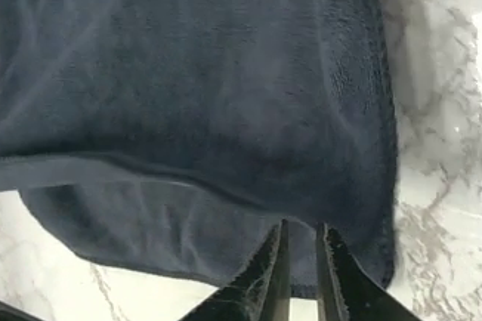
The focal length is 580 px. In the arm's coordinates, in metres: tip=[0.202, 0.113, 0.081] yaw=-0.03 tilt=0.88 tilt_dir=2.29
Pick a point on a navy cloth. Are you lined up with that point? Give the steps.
Navy cloth: at (191, 96)
Going straight down, the gripper lands at: (435, 174)
Error right in the picture: about -0.121 m
Error up in the picture: about 0.017 m
Picture right, in the arm's axes = (cos(yaw), sin(yaw)) = (cos(-0.03), sin(-0.03)) = (1.000, -0.030)
Picture up, in the arm's axes = (-sin(yaw), cos(yaw)) = (0.030, 1.000)
Move = error right * picture right + error up * picture up = -0.121 * (1.000, -0.030) + 0.017 * (0.030, 1.000) = (-0.120, 0.021) m
Goal = tip + move = (0.202, 0.113) + (-0.120, 0.021) = (0.082, 0.134) m
Length of the move = sqrt((-0.120)^2 + 0.021^2) = 0.122 m
Lined up (within 0.02 m)? 0.122 >= 0.02, so no
